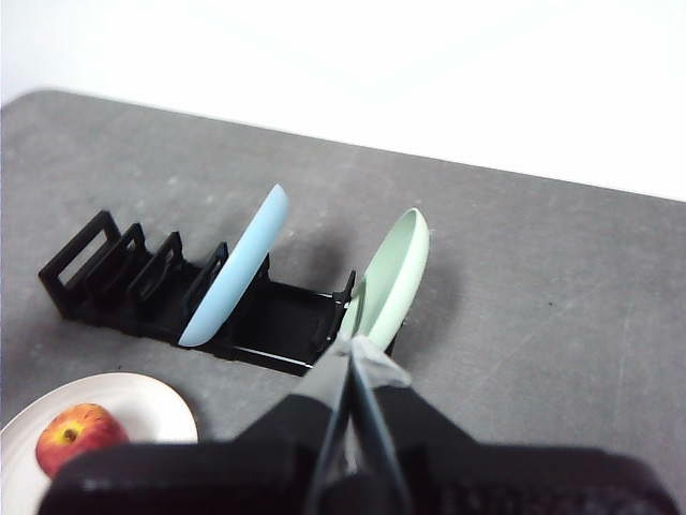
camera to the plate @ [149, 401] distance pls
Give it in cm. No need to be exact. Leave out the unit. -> 50
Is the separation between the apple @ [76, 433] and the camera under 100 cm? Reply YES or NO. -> YES
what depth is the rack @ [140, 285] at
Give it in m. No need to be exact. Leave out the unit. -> 0.54
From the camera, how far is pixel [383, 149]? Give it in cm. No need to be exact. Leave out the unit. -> 87
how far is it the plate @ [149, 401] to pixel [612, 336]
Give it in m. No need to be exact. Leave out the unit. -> 0.53
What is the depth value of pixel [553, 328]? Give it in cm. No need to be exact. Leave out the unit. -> 59
